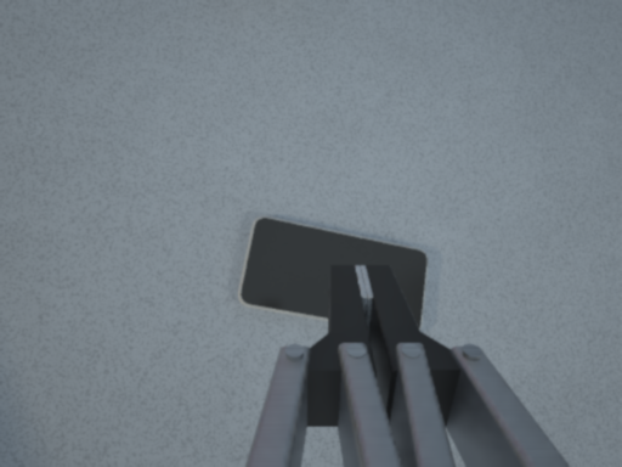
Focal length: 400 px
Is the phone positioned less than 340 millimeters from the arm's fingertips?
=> yes
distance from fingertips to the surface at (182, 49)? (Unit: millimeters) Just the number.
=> 291
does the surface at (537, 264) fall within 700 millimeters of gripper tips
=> yes
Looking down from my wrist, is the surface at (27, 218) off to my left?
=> yes
